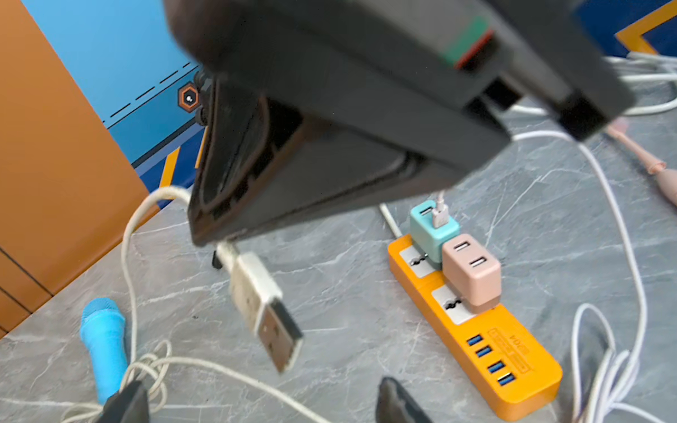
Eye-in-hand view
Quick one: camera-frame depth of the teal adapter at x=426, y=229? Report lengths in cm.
35.1cm
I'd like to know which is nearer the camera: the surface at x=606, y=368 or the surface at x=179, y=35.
the surface at x=179, y=35
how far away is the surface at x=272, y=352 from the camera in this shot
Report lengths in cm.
9.5cm
